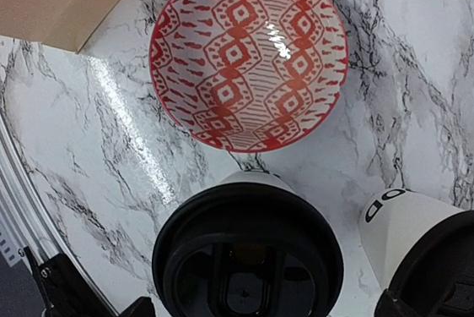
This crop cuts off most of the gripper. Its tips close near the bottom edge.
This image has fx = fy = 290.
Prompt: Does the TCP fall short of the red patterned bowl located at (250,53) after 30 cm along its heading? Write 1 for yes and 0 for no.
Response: 0

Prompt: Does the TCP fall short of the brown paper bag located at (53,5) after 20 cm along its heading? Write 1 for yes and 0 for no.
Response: 0

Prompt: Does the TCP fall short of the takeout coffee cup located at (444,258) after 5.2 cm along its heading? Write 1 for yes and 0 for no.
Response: 0

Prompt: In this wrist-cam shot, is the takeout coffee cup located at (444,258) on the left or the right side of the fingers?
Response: I'm going with right.

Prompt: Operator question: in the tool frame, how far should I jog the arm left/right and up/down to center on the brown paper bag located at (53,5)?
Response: To line the gripper up with the brown paper bag located at (53,5) in its own frame, it should move 13.9 cm left and 12.4 cm up.

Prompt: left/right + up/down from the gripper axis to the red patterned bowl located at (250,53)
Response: The gripper should go 1.0 cm left and 7.4 cm up.

